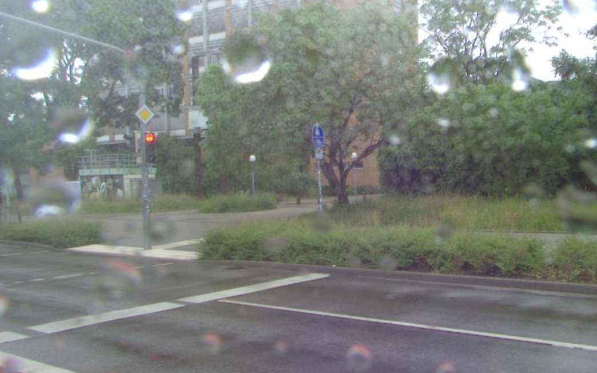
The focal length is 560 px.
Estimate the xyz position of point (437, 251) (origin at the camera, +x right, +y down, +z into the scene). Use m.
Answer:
(2.53, 1.14, 10.01)

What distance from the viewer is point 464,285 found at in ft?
29.6

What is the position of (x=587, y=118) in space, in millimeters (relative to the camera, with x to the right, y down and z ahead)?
(13377, -3032, 24539)

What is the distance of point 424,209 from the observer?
18567 mm

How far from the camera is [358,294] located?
10.8 meters

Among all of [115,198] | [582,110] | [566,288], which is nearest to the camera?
[566,288]

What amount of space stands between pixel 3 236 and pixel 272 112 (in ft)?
34.0

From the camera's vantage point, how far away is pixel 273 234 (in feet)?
41.3

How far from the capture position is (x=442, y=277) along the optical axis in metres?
9.35

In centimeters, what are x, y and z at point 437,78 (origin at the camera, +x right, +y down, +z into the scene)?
(489, -363, 1924)

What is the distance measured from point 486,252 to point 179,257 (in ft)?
25.6

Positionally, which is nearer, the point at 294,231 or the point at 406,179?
the point at 294,231

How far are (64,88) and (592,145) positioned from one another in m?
38.3

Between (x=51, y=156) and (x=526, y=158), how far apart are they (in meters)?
34.5

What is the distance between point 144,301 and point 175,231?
1248 cm

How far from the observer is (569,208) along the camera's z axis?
1743 centimetres

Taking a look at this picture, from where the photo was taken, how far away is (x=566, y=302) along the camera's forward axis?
322 inches

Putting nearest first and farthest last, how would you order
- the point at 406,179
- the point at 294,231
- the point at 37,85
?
the point at 294,231
the point at 406,179
the point at 37,85

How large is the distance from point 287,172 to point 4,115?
27074 mm

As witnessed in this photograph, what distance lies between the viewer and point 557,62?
8066 millimetres

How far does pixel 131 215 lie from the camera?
30.9 m

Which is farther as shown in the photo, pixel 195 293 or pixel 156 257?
pixel 156 257

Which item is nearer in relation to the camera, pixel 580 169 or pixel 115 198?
pixel 580 169
